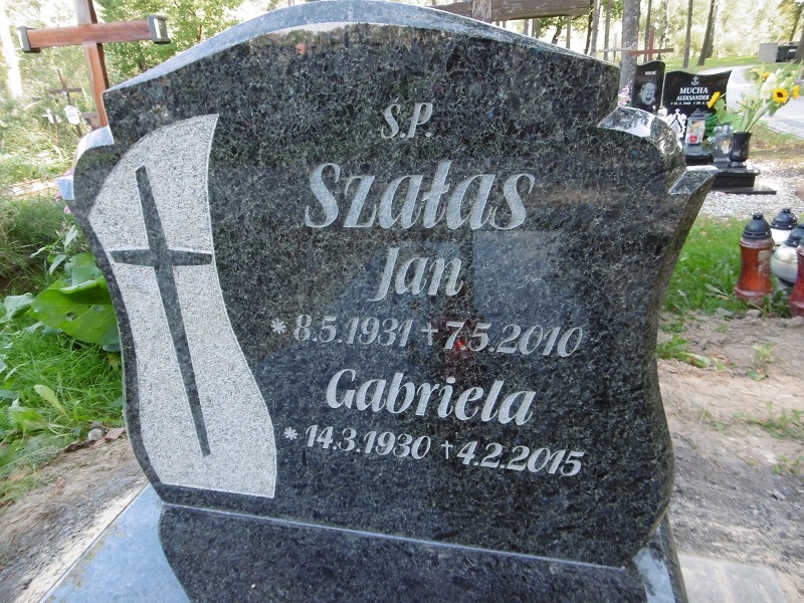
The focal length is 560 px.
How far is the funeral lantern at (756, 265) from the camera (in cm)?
200.0
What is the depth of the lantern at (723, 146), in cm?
485.0
